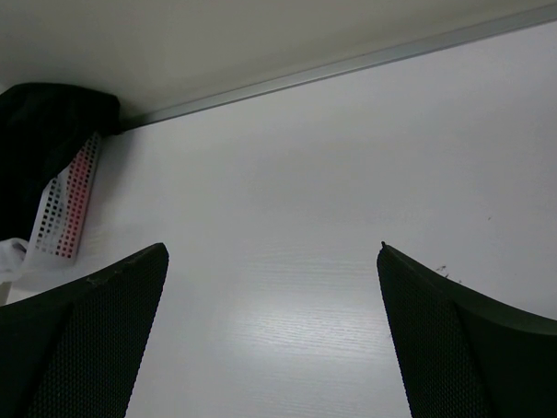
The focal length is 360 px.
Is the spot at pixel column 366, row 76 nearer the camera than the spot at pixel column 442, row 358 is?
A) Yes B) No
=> B
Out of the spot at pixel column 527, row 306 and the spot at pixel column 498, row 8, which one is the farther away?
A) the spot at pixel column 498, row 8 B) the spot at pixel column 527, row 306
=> A
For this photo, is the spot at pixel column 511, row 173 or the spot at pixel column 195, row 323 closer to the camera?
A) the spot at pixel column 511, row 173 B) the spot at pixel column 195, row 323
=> A
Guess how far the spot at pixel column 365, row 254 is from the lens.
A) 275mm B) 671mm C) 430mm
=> C
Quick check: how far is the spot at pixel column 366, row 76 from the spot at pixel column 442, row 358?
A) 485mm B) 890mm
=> A
